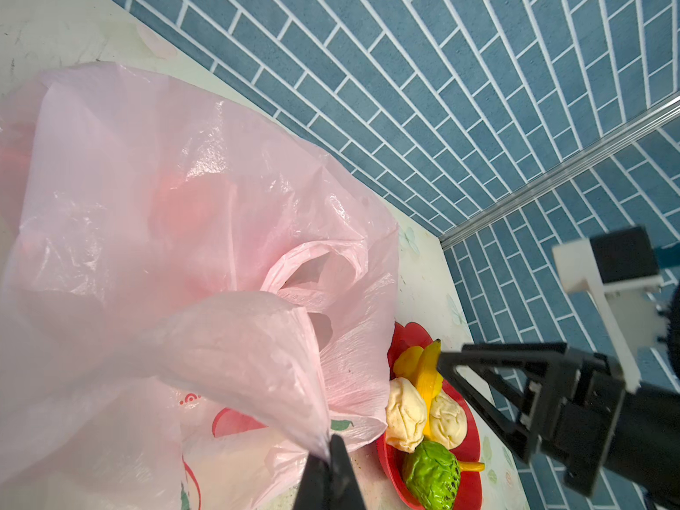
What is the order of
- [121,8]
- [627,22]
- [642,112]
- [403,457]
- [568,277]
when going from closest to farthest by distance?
1. [568,277]
2. [403,457]
3. [121,8]
4. [627,22]
5. [642,112]

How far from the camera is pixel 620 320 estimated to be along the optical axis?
7.32 inches

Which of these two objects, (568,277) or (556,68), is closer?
(568,277)

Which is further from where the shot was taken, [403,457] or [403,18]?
[403,18]

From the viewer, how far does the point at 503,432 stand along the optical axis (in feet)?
0.648

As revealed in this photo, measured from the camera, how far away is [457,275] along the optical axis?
95.2cm

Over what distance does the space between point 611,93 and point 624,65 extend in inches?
2.09

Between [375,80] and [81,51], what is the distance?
439 mm

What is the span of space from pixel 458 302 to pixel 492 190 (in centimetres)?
31.1

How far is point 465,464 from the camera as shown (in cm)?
40.2

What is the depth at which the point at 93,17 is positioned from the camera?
373 mm

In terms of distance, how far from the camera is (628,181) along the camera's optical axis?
730 mm

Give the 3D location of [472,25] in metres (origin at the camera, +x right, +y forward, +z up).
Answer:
(0.218, 0.533, 0.354)

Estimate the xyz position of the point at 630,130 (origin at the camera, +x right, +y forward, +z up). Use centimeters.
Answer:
(66.9, 73.9, 26.5)

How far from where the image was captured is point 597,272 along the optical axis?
199mm

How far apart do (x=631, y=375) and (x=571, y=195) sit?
790 mm

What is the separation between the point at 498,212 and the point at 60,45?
97.4 cm

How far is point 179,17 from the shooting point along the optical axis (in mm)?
461

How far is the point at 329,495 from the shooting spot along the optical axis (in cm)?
6.5

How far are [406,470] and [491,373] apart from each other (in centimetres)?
21.3

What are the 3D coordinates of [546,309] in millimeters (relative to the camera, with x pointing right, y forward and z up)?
(517, 755, -133)

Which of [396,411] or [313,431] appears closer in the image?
[313,431]

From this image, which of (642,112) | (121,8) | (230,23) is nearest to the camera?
(121,8)
